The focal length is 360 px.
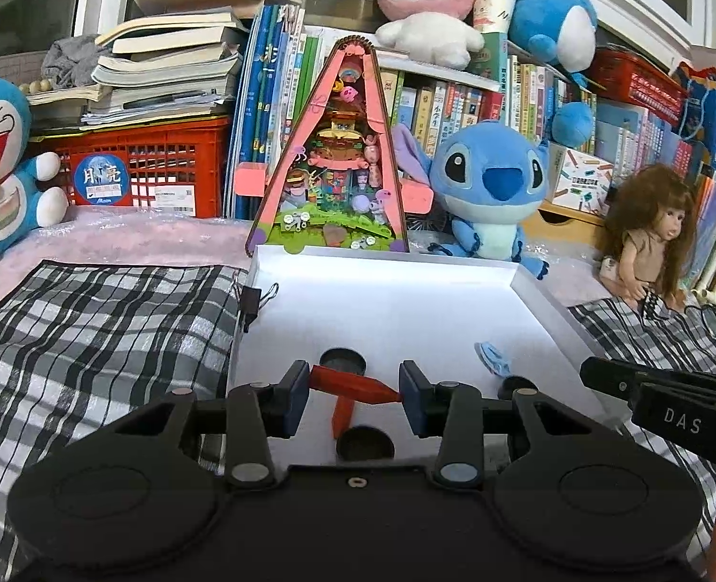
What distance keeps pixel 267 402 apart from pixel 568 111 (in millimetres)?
581

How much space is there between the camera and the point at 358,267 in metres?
0.357

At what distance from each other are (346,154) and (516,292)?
24.9cm

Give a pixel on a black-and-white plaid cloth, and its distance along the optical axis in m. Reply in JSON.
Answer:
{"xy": [97, 326], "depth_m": 0.240}

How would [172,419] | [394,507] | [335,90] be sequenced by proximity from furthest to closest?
[335,90] → [172,419] → [394,507]

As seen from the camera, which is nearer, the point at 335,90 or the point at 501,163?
the point at 335,90

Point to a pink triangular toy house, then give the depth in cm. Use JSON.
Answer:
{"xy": [333, 174], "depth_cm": 36.2}

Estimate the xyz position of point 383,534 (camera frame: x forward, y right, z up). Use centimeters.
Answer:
(4.5, 0.4, -3.8)

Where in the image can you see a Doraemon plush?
(2, 174)

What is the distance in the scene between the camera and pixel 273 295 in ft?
1.019

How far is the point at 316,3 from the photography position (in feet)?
1.789

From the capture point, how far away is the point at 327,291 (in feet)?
1.089

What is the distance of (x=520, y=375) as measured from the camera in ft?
0.904

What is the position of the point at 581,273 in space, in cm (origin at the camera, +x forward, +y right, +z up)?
(48.3, 35.3, 2.6)

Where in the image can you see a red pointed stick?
[352, 387]

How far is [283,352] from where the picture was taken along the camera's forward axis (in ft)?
0.844

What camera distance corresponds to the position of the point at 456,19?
422mm

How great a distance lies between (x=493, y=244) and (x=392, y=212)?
134 mm

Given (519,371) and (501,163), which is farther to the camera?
(501,163)

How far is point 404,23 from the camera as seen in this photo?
1.427 feet

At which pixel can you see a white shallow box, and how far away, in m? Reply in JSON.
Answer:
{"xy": [388, 302], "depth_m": 0.334}

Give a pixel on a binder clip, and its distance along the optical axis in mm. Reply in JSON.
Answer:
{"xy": [254, 300], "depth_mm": 262}

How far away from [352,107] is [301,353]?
0.241m
